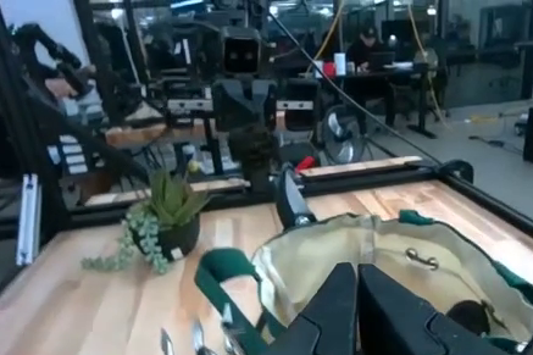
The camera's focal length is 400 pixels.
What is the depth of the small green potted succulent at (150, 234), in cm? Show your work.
Physical size ≈ 9.4 cm
Opposite edges: (126, 214), (180, 258)
Apparent size = √((180 - 126)² + (258 - 214)²) = 70 px
Depth = focal length · physical size / apparent size = 400 · 9.4 / 70 = 53.7 cm
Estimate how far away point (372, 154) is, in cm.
397.4
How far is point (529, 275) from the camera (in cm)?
48.6
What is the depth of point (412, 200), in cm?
73.1
